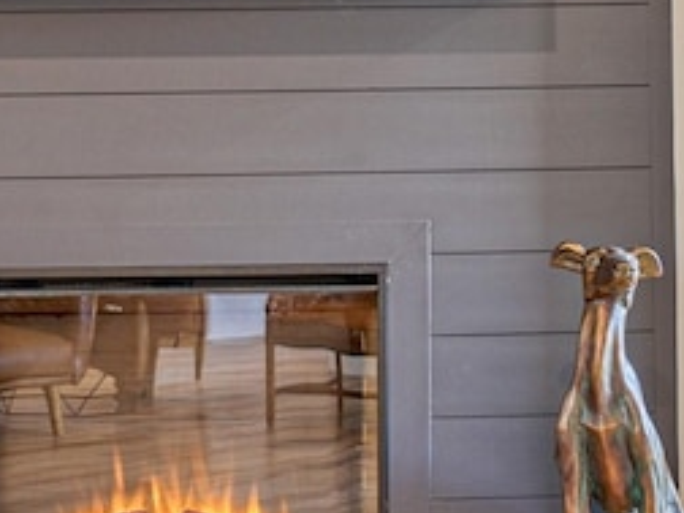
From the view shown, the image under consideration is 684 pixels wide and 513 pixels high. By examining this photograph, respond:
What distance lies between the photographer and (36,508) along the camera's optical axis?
10.0 feet

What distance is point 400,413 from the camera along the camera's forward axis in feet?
10.0

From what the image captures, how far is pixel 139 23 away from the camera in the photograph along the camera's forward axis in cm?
298

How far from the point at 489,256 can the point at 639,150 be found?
1.15ft

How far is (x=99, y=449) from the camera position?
3.07 m

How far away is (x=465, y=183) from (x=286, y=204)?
13.5 inches

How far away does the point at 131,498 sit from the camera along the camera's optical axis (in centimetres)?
311

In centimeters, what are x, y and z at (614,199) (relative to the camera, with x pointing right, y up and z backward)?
(52, 11, -311)

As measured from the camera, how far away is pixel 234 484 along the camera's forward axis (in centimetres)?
313

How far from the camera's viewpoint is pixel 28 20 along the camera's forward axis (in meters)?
2.95

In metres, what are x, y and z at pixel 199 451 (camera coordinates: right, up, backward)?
(-0.28, -0.38, -3.11)

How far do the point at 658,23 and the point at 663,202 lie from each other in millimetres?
340

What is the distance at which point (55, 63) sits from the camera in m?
2.96

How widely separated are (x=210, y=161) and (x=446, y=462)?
28.5 inches

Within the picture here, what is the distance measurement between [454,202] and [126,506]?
867 millimetres

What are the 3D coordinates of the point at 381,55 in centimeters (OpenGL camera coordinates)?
(7, 38, -304)

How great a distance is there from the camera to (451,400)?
307cm

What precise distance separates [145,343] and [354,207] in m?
0.48
